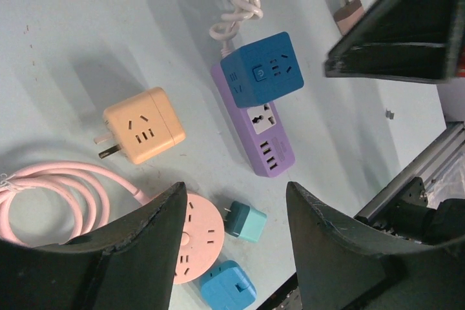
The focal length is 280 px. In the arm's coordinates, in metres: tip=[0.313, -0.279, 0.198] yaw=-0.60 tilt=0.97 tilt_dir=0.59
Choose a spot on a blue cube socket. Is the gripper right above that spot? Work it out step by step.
Blue cube socket: pixel (259, 67)
Going straight down, the gripper lands at: (159, 169)
Gap right in the image ≈ 0.076 m
Gap up in the image ≈ 0.102 m
Image right, in the arm's axes = (cos(yaw), sin(yaw)) = (cos(-0.60), sin(-0.60)) = (0.825, -0.565)
Image up, in the arm's axes = (-sin(yaw), cos(yaw)) = (0.565, 0.825)
Move = gap right · image right + gap up · image up = 0.076 · (0.825, -0.565) + 0.102 · (0.565, 0.825) = (0.120, 0.041) m
Target = tip + move = (0.313, -0.279) + (0.120, 0.041) = (0.433, -0.238) m
Length of the move = √(0.120² + 0.041²) = 0.127 m
Lined up (within 0.02 m)? 0.127 ≥ 0.02, so no
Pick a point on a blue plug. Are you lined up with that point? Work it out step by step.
Blue plug: pixel (227, 290)
Going straight down, the gripper lands at: (159, 169)
Gap right in the image ≈ 0.078 m
Gap up in the image ≈ -0.149 m
Image right, in the arm's axes = (cos(yaw), sin(yaw)) = (cos(-0.60), sin(-0.60)) = (0.825, -0.565)
Image up, in the arm's axes = (-sin(yaw), cos(yaw)) = (0.565, 0.825)
Move = gap right · image right + gap up · image up = 0.078 · (0.825, -0.565) + (-0.149) · (0.565, 0.825) = (-0.020, -0.167) m
Target = tip + move = (0.313, -0.279) + (-0.020, -0.167) = (0.293, -0.446) m
Length of the move = √((-0.020)² + (-0.167)²) = 0.168 m
Lined up (within 0.02 m)? 0.168 ≥ 0.02, so no
